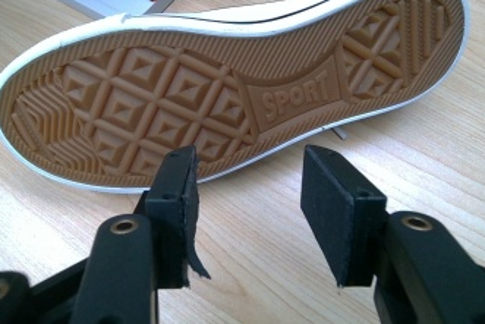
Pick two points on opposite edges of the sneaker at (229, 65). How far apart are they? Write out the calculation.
Physical span ≈ 8.0 cm
Endpoints: (221, 10), (244, 164)
Apparent span = √((244 - 221)² + (164 - 10)²) = 156 px
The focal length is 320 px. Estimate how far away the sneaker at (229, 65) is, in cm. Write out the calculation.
Distance = focal length · physical span / apparent span = 320 · 8.0 / 156 = 16.4 cm
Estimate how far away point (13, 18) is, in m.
0.26
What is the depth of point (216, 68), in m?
0.15
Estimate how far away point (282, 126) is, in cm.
17.1
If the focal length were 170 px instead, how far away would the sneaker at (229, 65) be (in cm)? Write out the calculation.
Distance = focal length · physical span / apparent span = 170 · 8.0 / 156 = 8.7 cm
